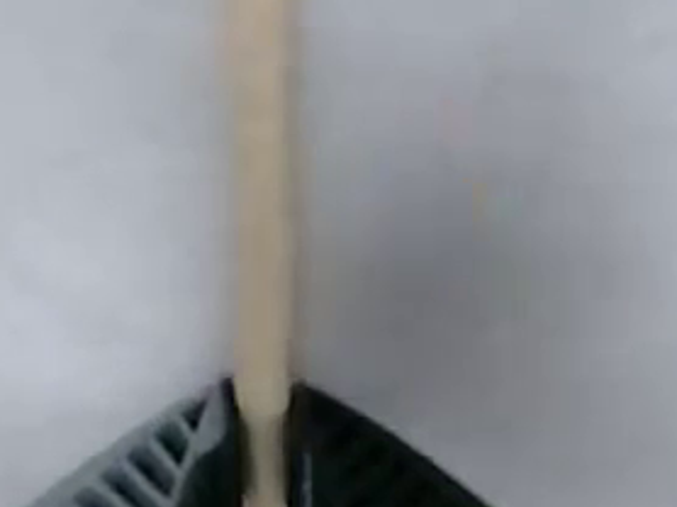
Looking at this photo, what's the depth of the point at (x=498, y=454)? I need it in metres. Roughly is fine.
Approx. 0.13 metres.

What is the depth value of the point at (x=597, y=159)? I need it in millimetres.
Approx. 108 millimetres.

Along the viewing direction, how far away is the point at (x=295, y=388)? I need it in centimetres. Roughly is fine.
Approx. 12 centimetres.

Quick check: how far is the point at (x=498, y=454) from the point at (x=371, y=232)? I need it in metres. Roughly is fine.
Approx. 0.03 metres.

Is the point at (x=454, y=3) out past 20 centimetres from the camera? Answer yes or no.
No.

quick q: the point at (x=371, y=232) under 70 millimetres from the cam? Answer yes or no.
No.

